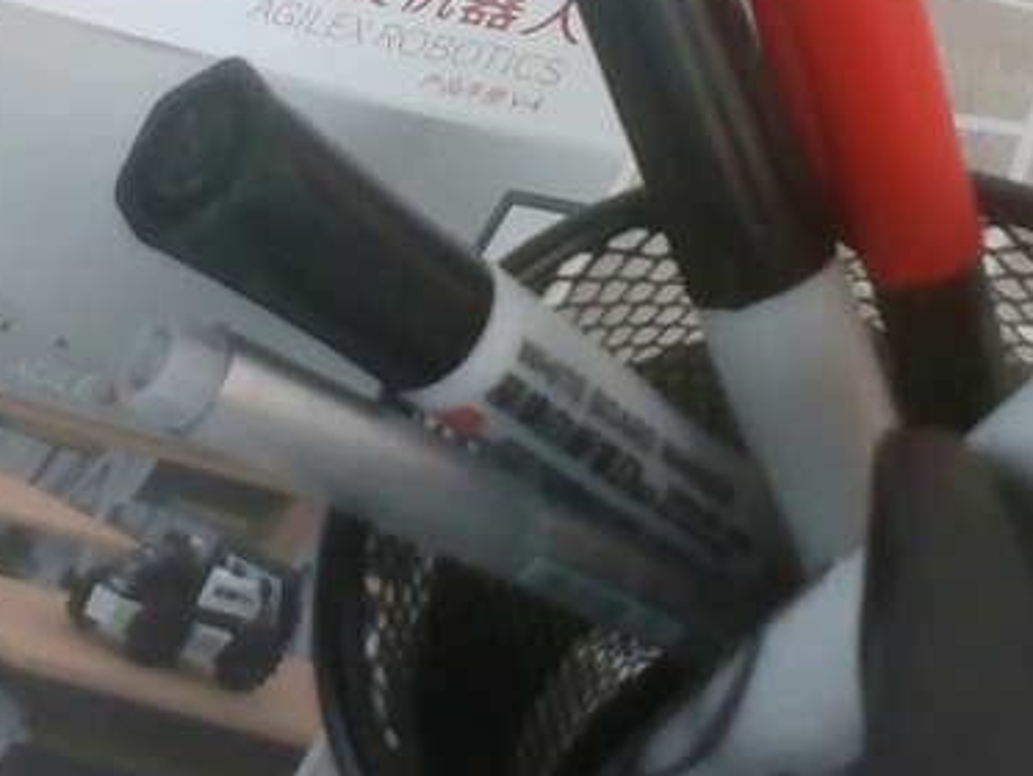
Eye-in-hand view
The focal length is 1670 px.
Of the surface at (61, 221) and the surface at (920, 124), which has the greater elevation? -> The surface at (920, 124) is higher.
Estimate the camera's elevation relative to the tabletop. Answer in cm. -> The camera is at 21.1 cm.
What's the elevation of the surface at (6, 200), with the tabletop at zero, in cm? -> Its height is 0.0 cm.
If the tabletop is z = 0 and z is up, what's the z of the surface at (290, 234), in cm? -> It's 11.7 cm up.
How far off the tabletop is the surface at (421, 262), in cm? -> Its height is 10.7 cm.
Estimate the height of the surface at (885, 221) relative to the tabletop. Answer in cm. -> It's 9.4 cm up.
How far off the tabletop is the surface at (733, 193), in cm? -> Its height is 9.9 cm.
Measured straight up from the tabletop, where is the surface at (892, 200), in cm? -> Its height is 9.6 cm.
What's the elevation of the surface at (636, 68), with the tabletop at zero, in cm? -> It's 10.8 cm up.
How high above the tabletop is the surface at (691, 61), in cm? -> It's 10.9 cm up.
